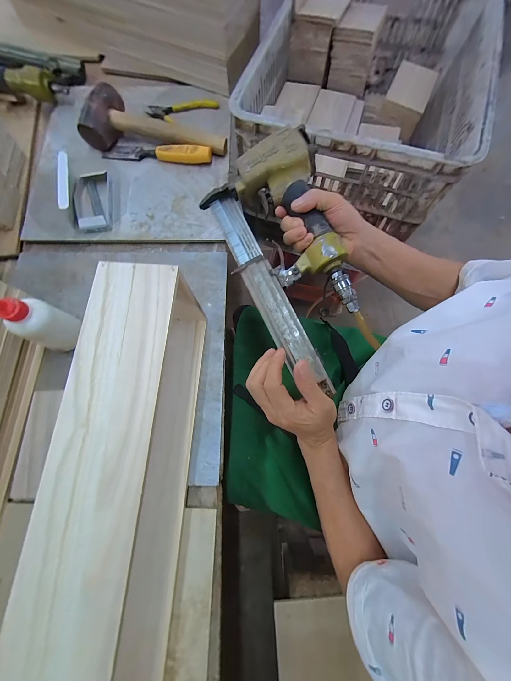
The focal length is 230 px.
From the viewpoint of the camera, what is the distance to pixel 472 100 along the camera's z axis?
0.43 meters

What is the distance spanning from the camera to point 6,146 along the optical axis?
447 mm

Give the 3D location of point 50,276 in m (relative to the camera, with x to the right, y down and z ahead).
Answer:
(-0.391, -0.122, 0.448)

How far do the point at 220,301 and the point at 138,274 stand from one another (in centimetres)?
18.5

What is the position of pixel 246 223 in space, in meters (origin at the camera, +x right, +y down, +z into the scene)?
(-0.013, -0.166, 0.333)

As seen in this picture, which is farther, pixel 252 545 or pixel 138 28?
pixel 252 545

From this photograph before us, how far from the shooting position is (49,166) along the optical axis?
494mm

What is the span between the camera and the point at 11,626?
176 millimetres

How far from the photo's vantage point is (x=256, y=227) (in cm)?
63.7

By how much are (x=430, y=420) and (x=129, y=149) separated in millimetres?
686

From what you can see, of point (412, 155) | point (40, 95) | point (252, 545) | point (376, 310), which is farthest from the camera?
point (376, 310)

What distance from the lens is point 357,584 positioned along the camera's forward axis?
23.2 cm

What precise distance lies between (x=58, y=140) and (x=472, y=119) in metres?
0.81

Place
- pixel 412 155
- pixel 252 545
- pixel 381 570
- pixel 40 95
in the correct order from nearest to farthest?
pixel 381 570 → pixel 412 155 → pixel 40 95 → pixel 252 545

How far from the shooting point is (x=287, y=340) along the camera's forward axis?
29.7cm

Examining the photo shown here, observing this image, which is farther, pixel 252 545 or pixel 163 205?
pixel 252 545

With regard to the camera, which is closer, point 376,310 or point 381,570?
point 381,570

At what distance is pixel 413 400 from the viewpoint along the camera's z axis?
7.89 inches

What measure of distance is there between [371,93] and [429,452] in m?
1.03

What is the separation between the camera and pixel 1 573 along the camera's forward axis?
321 millimetres

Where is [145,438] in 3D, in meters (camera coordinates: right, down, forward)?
(-0.105, 0.094, 0.225)

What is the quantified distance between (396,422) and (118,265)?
0.32 metres

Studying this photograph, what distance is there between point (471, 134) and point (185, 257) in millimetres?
530
